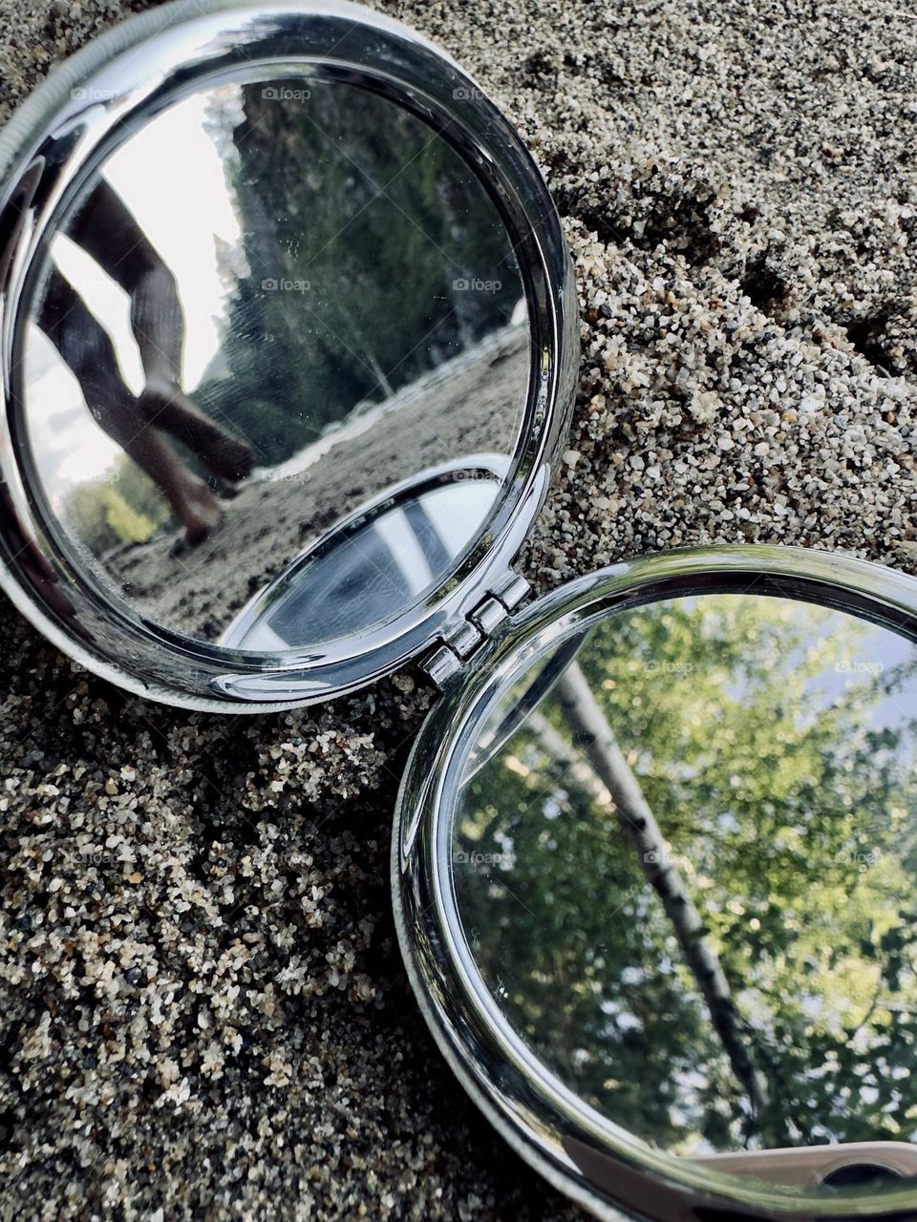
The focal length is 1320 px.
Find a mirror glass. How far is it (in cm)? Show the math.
Location: (270, 349)
Edge pixels: (134, 603), (397, 105)
Size in pixels = sqrt((397 - 134)^2 + (603 - 105)^2) = 563 px
True size: about 5.6 cm
Distance = focal length * true size / size in pixels = 1320 * 5.6 / 563 = 13.1 cm
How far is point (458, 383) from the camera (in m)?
0.143
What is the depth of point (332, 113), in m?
0.129
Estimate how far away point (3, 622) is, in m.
0.145
